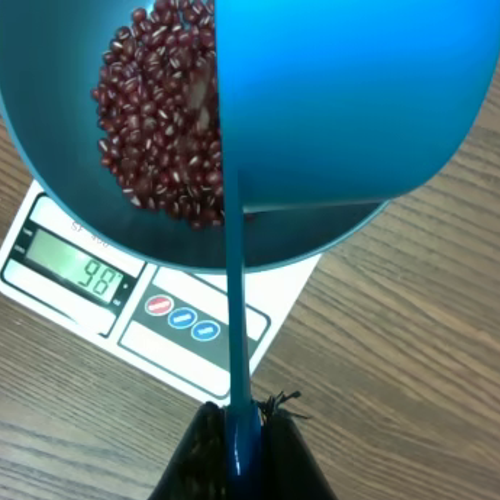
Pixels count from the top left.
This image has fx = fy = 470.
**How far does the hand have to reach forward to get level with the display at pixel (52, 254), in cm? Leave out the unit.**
15.8

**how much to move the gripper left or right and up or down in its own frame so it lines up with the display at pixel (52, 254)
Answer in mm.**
left 111, down 32

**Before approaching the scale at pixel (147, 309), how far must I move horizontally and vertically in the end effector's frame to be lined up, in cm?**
left 6.1, down 6.0

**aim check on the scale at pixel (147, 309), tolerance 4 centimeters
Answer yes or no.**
No

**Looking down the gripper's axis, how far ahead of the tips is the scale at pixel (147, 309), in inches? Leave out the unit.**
5.8

